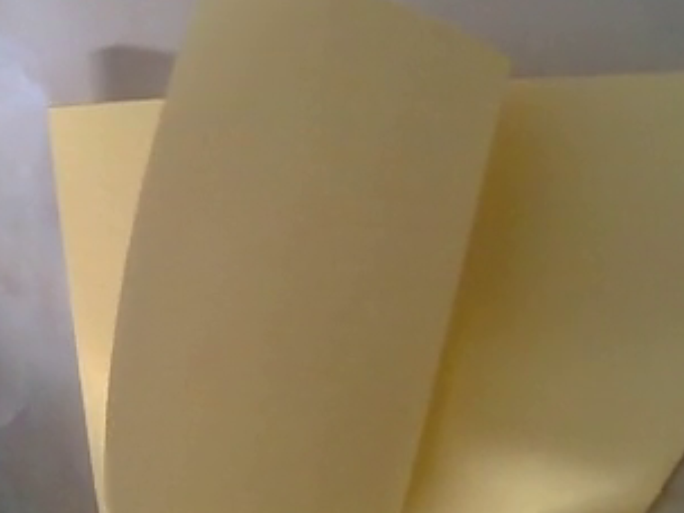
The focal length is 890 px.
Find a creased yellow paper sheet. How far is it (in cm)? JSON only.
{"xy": [329, 115], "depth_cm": 8.0}
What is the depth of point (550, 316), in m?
0.08
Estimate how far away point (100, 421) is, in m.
0.13
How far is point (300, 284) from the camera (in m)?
0.08
